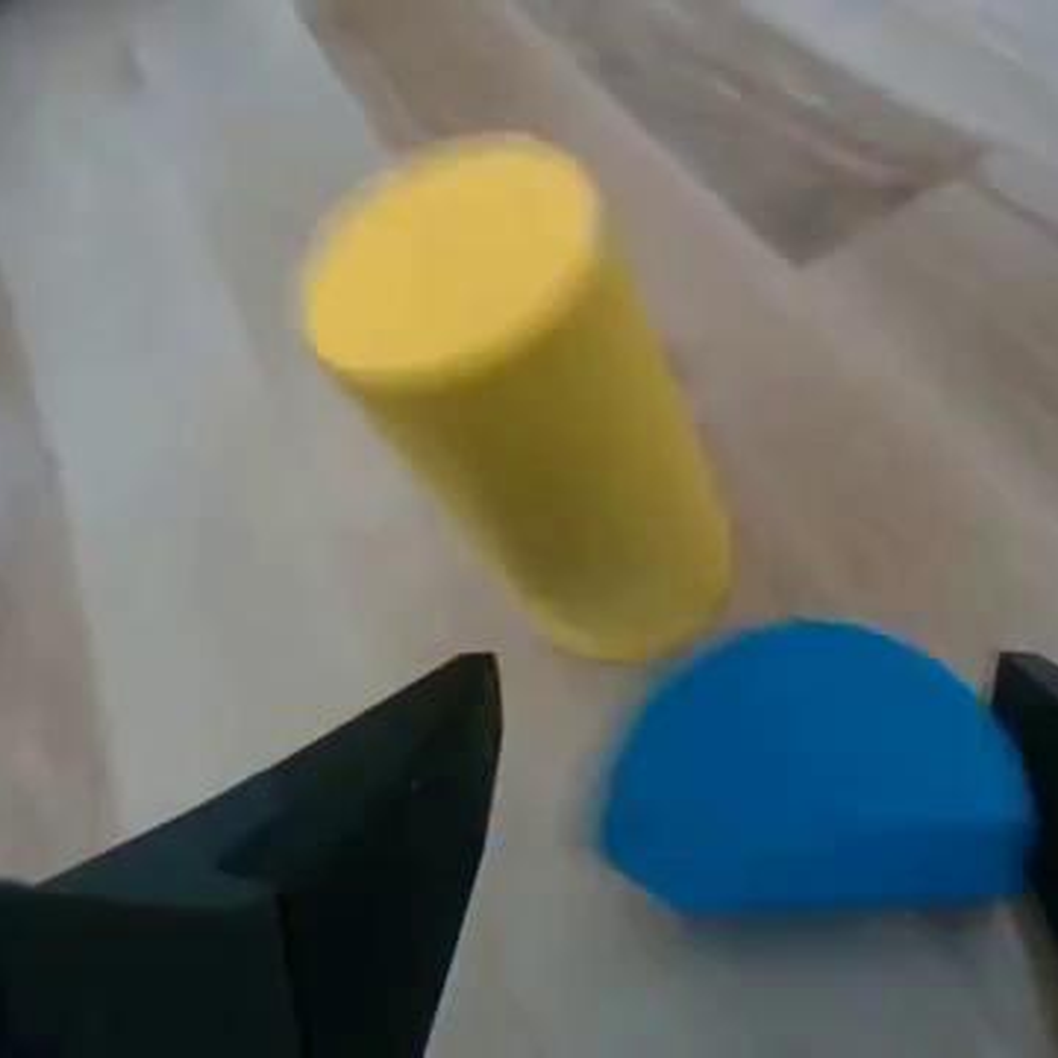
The blue half-round block at column 818, row 777 is roughly 2.8 centimeters across.
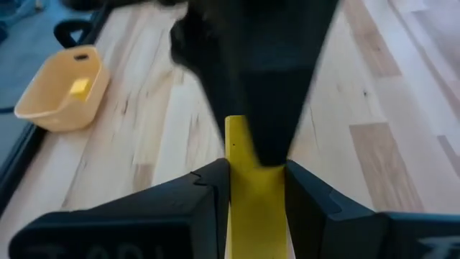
The orange-yellow bin is roughly 12.0 centimeters across.
